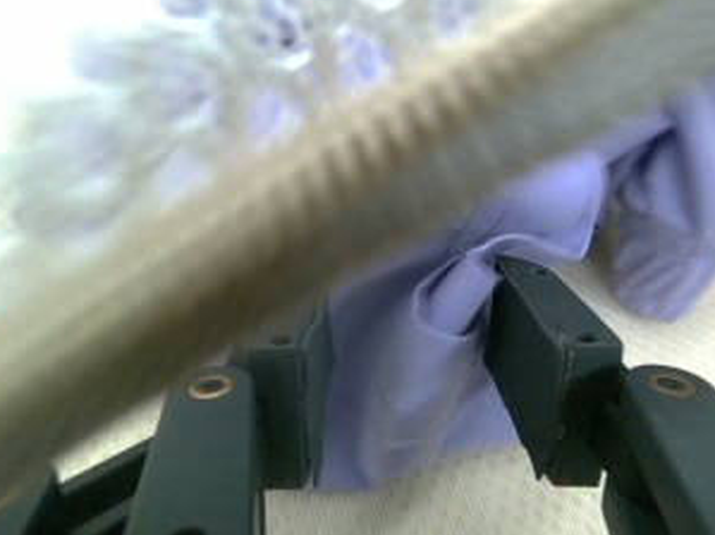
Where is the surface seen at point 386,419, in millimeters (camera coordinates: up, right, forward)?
(-29, 5, 99)

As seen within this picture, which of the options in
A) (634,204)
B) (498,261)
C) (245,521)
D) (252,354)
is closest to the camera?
(245,521)

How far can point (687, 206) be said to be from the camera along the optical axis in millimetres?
115

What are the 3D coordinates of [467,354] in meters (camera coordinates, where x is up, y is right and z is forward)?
(-0.016, 0.020, 0.093)

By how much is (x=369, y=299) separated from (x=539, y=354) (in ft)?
0.105

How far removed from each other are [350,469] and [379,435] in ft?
0.076

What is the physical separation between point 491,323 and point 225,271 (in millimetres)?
47

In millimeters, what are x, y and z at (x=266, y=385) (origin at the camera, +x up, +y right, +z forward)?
(-16, -13, 71)

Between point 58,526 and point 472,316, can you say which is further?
point 472,316

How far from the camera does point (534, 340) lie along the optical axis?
3.01 inches

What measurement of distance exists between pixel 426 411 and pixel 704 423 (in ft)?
0.156

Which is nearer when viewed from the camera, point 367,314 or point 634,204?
point 367,314

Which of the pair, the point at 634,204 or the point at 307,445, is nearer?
the point at 307,445

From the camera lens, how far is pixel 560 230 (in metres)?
0.098

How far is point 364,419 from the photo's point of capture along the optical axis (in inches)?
4.19

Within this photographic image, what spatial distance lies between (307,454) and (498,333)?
0.038 meters

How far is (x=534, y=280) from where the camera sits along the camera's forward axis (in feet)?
0.285

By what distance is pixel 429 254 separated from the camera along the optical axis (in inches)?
3.61

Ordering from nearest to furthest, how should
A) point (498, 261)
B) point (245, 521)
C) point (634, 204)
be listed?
point (245, 521), point (498, 261), point (634, 204)

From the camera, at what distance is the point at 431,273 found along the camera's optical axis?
0.303 feet

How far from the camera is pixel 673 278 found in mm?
127

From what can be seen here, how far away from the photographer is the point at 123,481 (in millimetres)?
66

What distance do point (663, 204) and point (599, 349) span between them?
67mm
